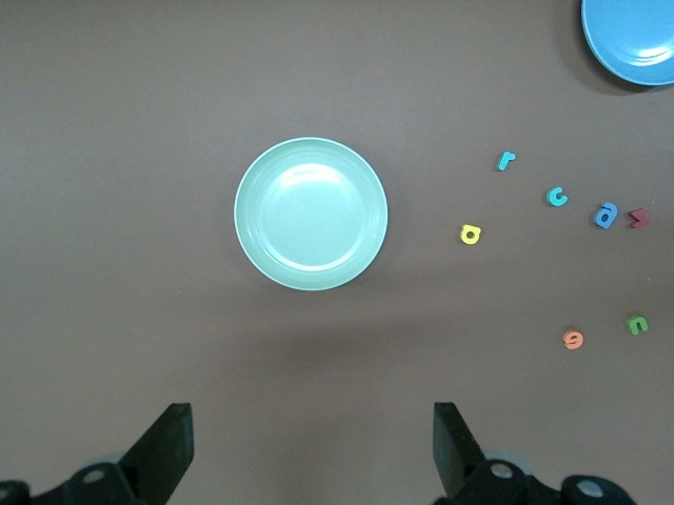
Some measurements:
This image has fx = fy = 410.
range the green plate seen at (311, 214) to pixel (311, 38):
22.3 cm
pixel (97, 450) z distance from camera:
59.6 cm
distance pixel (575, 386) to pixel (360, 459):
33.6 cm
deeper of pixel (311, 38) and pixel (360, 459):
pixel (360, 459)
